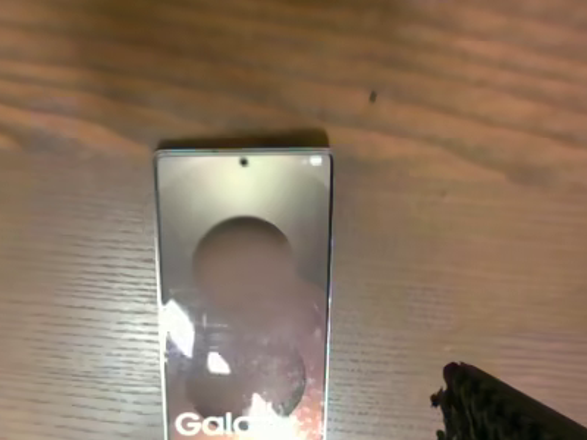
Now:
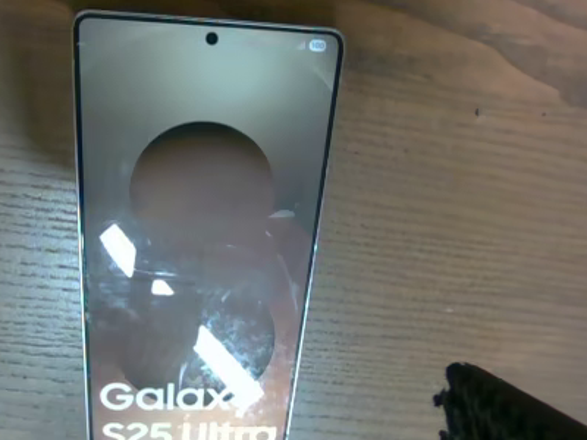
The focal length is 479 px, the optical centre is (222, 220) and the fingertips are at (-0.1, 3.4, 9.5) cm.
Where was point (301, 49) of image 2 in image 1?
[305, 163]
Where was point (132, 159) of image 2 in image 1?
[193, 245]
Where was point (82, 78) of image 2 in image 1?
[160, 194]
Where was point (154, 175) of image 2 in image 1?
[209, 255]
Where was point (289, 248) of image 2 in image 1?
[310, 303]
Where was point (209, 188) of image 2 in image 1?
[247, 262]
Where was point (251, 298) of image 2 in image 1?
[285, 342]
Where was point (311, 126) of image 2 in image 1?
[317, 214]
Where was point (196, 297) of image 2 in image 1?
[243, 343]
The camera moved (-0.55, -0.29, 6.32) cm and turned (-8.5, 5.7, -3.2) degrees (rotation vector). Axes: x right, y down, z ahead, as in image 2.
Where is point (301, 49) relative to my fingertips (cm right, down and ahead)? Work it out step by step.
Same point in image 1: (305, 163)
Lens distortion: small
With the camera's turn undone = (305, 163) rotated by (8.5, -5.7, 3.2) degrees = (263, 94)
Shift in y = 94 − 49 = 45 px
Pixels from centre = 94 − 220 = -126 px
Depth = (focal length × move down − pixels from centre × move ahead) ÷ shift = (479 × (-0.29) − (-126) × 6.32) ÷ 45 = (-138.91 − (-796.32)) ÷ 45 = 657.41 ÷ 45 = 14.6 cm
Right of the camera = (x − centre x) × depth ÷ focal length = (301 − 222) × 14.6 ÷ 479 = 2.4 cm
Down from the camera = (y − centre y) × depth ÷ focal length = (49 − 220) × 14.6 ÷ 479 = -5.2 cm
Offset = (right, down, depth) − fingertips = (2.4, -5.2, 14.6) − (-0.1, 3.4, 9.5) = (2.5, -8.6, 5.1) cm
Would the fingertips close on that exact spot? no
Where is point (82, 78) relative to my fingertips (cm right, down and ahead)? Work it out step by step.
Same point in image 1: (160, 194)
Lens distortion: small
With the camera's turn undone = (160, 194) rotated by (8.5, -5.7, 3.2) degrees = (113, 115)
Shift in y = 115 − 78 = 37 px
Pixels from centre = 115 − 220 = -105 px
Depth = (focal length × move down − pixels from centre × move ahead) ÷ shift = (479 × (-0.29) − (-105) × 6.32) ÷ 37 = (-138.91 − (-663.6)) ÷ 37 = 524.69 ÷ 37 = 14.2 cm
Right of the camera = (x − centre x) × depth ÷ focal length = (82 − 222) × 14.2 ÷ 479 = -4.2 cm
Down from the camera = (y − centre y) × depth ÷ focal length = (78 − 220) × 14.2 ÷ 479 = -4.2 cm
Offset = (right, down, depth) − fingertips = (-4.2, -4.2, 14.2) − (-0.1, 3.4, 9.5) = (-4.1, -7.6, 4.7) cm
Would the fingertips close on that exact spot? no
